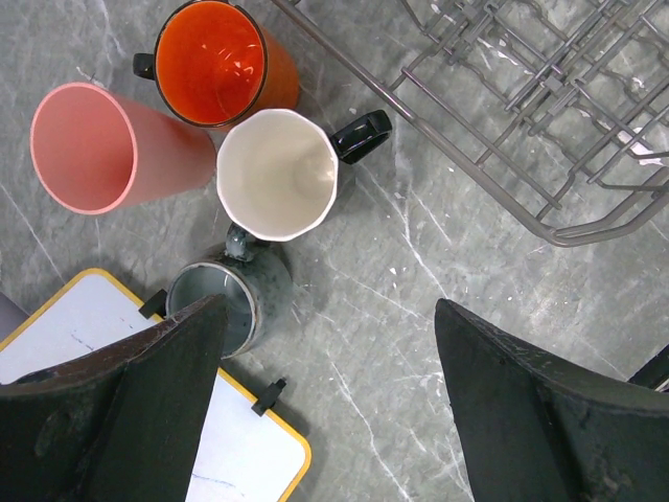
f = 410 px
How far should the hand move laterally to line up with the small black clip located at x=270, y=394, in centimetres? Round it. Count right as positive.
-6
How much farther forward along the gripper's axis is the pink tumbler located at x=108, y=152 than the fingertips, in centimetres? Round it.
19
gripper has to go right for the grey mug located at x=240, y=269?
no
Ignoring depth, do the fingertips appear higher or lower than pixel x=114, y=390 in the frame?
higher
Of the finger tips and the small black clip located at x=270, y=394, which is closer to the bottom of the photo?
the small black clip located at x=270, y=394
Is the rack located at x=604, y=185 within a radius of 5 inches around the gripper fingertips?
no
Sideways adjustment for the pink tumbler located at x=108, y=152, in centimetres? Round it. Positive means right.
-19
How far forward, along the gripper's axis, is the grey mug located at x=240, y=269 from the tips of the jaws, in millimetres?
112
